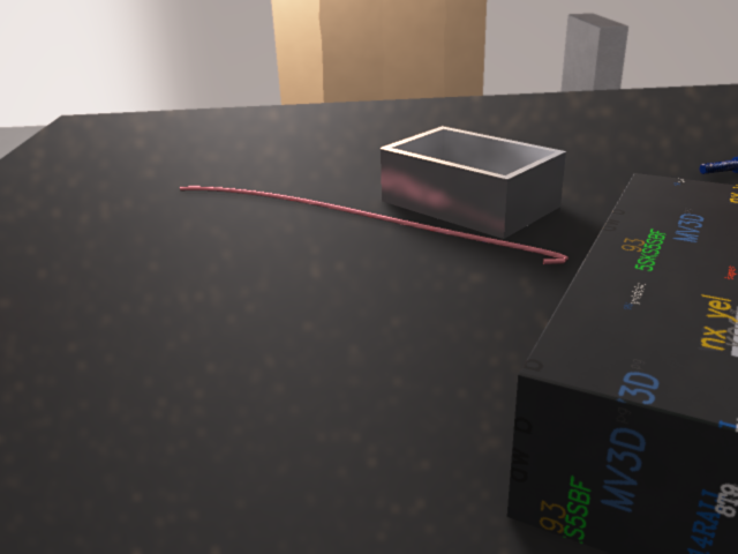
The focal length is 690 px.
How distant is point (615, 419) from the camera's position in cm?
24.9

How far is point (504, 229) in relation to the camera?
0.545 m

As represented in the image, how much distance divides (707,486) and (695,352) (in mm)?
52

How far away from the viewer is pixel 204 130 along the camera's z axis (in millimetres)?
868

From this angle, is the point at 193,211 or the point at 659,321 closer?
the point at 659,321

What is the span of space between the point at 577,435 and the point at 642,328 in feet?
0.190

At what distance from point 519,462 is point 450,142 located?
0.429 metres

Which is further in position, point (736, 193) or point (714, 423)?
point (736, 193)

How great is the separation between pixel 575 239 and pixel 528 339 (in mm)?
157

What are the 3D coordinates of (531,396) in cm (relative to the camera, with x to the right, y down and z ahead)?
(6.2, 4.6, 26.2)

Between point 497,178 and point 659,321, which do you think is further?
point 497,178

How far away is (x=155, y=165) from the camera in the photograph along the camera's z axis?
75.0 cm

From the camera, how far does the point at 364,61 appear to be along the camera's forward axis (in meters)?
1.453

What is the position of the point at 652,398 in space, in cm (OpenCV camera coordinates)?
(10.0, 4.3, 24.4)

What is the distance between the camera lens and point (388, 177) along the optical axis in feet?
2.017

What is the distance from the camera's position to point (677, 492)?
0.819 ft

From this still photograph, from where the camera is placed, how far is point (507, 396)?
1.215 feet
